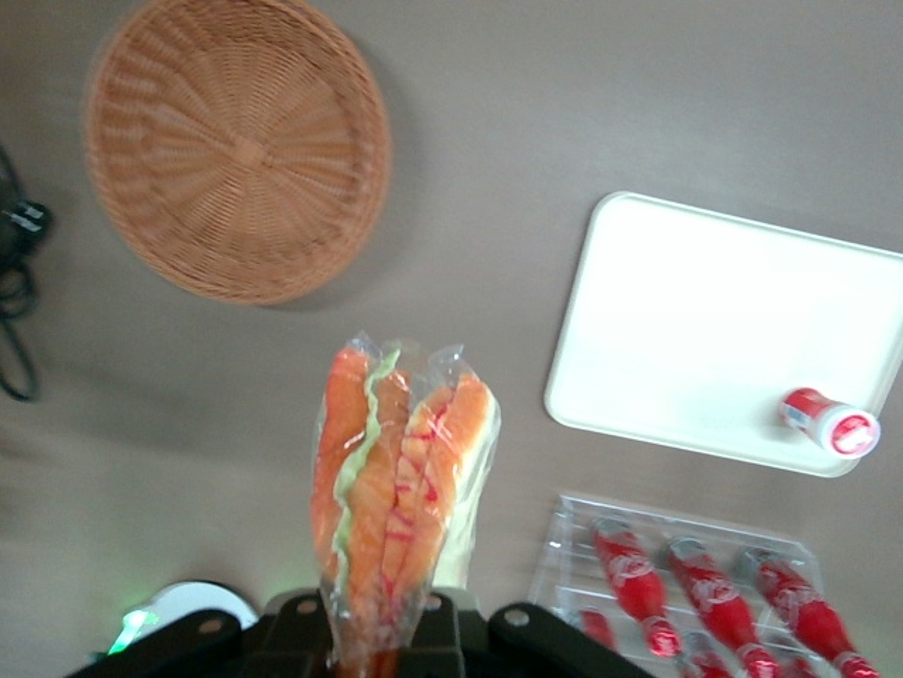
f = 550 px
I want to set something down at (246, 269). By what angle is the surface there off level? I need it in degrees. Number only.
45

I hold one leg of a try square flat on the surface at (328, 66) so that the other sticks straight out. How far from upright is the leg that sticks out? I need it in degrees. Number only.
52

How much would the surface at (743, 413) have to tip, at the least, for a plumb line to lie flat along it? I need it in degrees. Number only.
89

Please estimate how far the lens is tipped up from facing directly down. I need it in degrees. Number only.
13

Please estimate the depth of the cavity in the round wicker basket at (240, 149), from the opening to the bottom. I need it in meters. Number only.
0.040

